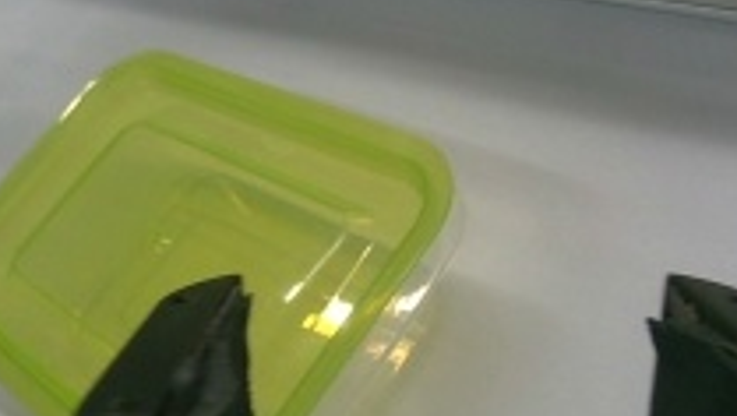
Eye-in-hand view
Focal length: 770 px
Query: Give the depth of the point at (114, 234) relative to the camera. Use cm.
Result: 26.6
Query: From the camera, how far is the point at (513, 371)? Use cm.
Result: 20.4
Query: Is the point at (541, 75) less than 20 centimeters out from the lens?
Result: No.
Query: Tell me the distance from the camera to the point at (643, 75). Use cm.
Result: 24.6
